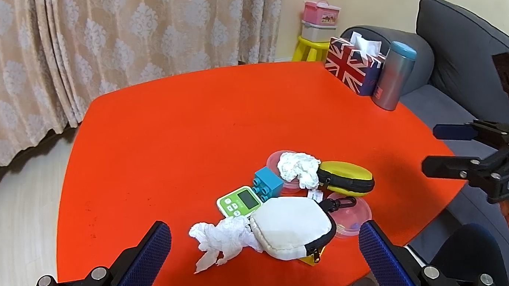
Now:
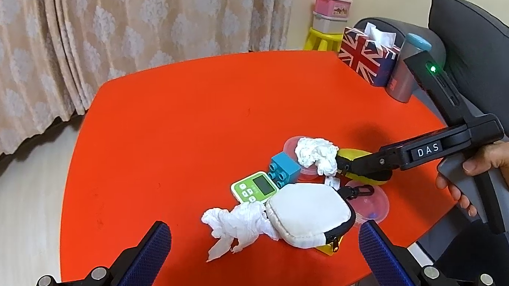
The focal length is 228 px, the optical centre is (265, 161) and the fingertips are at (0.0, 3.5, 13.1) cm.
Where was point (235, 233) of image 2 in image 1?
[220, 246]
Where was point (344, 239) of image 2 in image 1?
[325, 250]
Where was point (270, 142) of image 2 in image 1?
[256, 155]
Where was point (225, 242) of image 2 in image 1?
[211, 255]
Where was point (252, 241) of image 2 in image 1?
[236, 254]
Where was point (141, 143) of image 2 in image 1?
[131, 158]
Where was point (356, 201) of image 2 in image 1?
[337, 213]
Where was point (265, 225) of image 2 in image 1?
[249, 238]
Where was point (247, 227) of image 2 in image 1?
[231, 240]
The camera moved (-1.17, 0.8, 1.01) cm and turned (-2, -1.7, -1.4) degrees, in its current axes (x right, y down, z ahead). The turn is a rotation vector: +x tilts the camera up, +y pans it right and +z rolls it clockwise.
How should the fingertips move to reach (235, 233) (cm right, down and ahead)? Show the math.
Same point in image 1: (220, 246)
Lens distortion: small
With the camera's turn undone = (220, 246) rotated by (2, 1.7, 1.4) degrees = (226, 236)
Parallax in x = 226 - 235 = -9 px, too small to triangulate
Estimated depth ≈ 20.2 cm
Right of the camera ≈ -2.8 cm
Down from the camera ≈ 6.6 cm
From the fingertips = (right, down, depth) - fingertips = (-2.8, 6.6, 20.2) - (0.0, 3.5, 13.1) = (-2.8, 3.1, 7.1) cm
Would closing now pinch that exact spot? no
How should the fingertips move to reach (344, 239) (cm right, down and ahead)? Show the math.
Same point in image 1: (325, 250)
Lens distortion: too large to triangulate
Estimated depth ≈ 23.0 cm
Right of the camera ≈ 8.6 cm
Down from the camera ≈ 8.6 cm
From the fingertips = (right, down, depth) - fingertips = (8.6, 8.6, 23.0) - (0.0, 3.5, 13.1) = (8.6, 5.1, 9.9) cm
Would closing now pinch that exact spot? no
